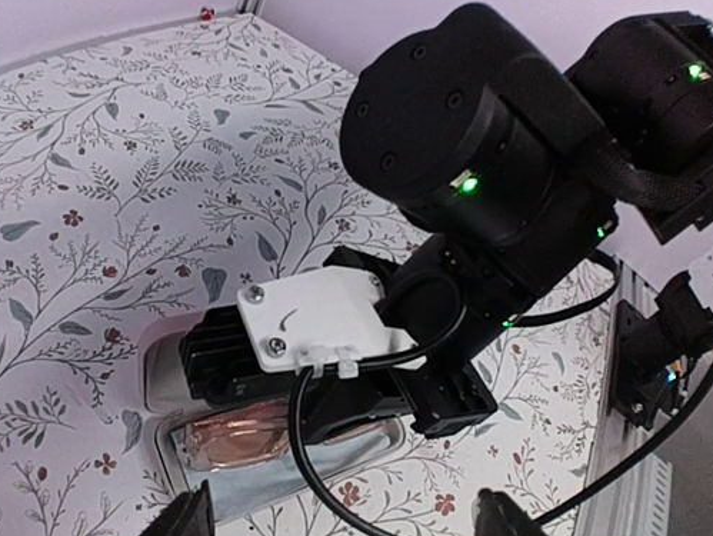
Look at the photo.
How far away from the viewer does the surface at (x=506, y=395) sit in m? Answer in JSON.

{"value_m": 0.406}

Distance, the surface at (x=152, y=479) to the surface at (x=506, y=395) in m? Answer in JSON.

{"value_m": 0.297}

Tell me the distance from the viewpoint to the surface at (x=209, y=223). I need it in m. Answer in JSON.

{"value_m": 0.391}

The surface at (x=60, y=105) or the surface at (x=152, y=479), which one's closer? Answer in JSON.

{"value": "surface at (x=152, y=479)"}

